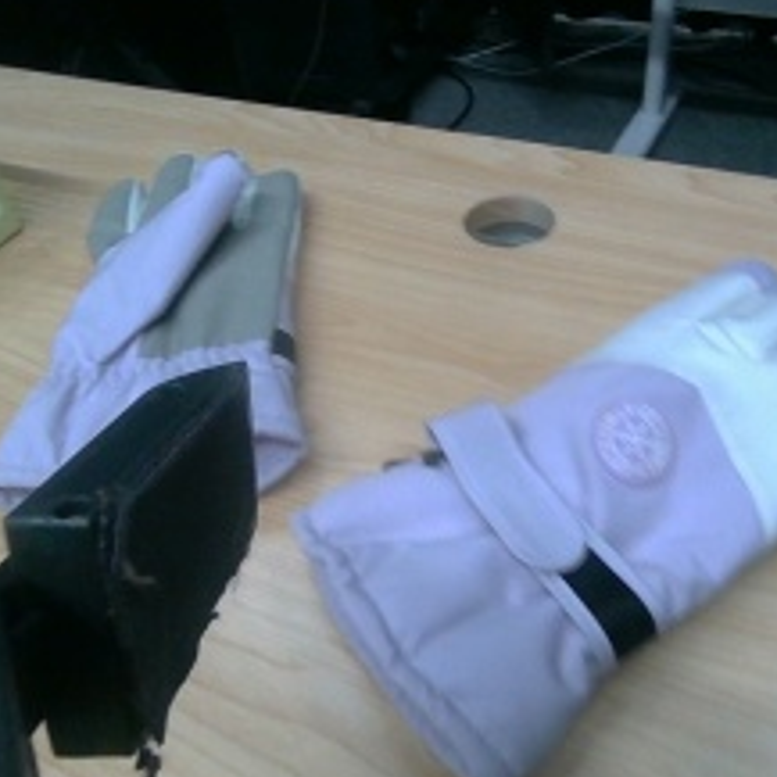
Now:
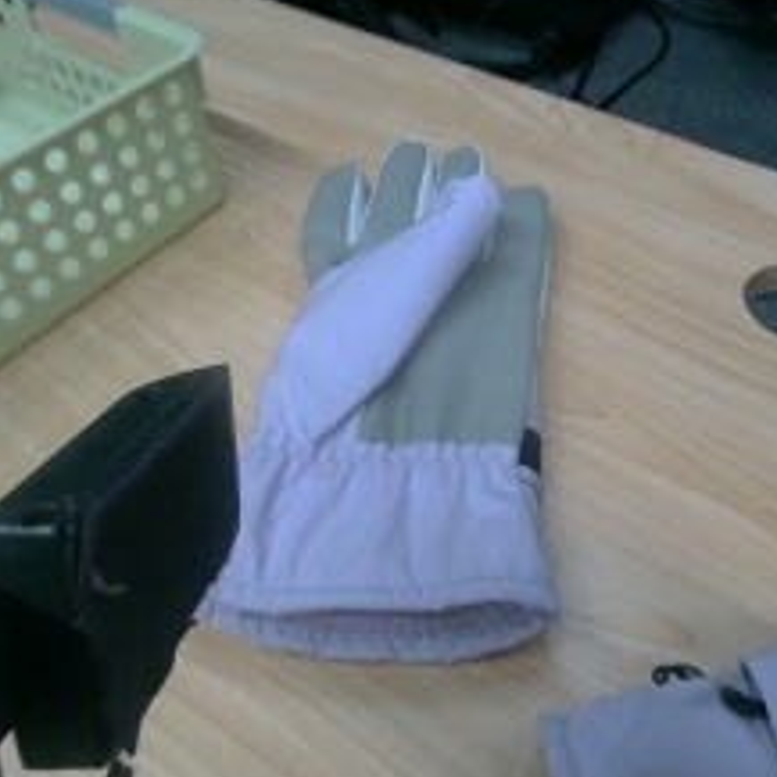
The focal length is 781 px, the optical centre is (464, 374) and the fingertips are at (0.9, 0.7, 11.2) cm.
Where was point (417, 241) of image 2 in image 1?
[174, 211]
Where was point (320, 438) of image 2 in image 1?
[104, 362]
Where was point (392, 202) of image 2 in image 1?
[162, 196]
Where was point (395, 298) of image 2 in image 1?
[160, 257]
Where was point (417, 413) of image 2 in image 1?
[186, 333]
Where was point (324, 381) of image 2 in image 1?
[105, 323]
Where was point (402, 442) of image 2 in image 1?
[175, 354]
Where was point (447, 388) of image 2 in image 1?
[211, 313]
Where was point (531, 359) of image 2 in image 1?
[281, 285]
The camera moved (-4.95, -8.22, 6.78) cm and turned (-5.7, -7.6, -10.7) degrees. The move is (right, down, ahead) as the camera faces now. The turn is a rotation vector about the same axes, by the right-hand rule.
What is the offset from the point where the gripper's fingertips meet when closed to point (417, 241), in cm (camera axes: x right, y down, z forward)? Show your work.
Same point in image 1: (174, 211)
Lens distortion: small
Without the rotation = (174, 211) rotated by (5.7, 7.6, 10.7) degrees = (322, 94)
Shift in y = 94 - 241 = -147 px
Pixels from centre = 94 - 374 = -280 px
Depth = (focal length · move down - pixels from centre · move ahead) / shift = (781 · (-8.22) - (-280) · 6.78) / (-147) = (-6419.82 - (-1898.4)) / (-147) = -4521.42 / (-147) = 30.8 cm
Right of the camera = (x - centre x) · depth / focal length = (417 - 464) · 30.8 / 781 = -1.9 cm
Down from the camera = (y - centre y) · depth / focal length = (241 - 374) · 30.8 / 781 = -5.2 cm
From the fingertips = (right, down, depth) - fingertips = (-1.9, -5.2, 30.8) - (0.9, 0.7, 11.2) = (-2.8, -5.9, 19.6) cm
Between the fingers? no
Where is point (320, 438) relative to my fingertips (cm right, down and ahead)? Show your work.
Same point in image 1: (104, 362)
Lens distortion: small
Without the rotation = (104, 362) rotated by (5.7, 7.6, 10.7) degrees = (235, 232)
Shift in y = 232 - 438 = -206 px
Pixels from centre = 232 - 374 = -142 px
Depth = (focal length · move down - pixels from centre · move ahead) / shift = (781 · (-8.22) - (-142) · 6.78) / (-206) = (-6419.82 - (-962.76)) / (-206) = -5457.06 / (-206) = 26.5 cm
Right of the camera = (x - centre x) · depth / focal length = (320 - 464) · 26.5 / 781 = -4.9 cm
Down from the camera = (y - centre y) · depth / focal length = (438 - 374) · 26.5 / 781 = 2.2 cm
From the fingertips = (right, down, depth) - fingertips = (-4.9, 2.2, 26.5) - (0.9, 0.7, 11.2) = (-5.8, 1.5, 15.3) cm
Between the fingers? no
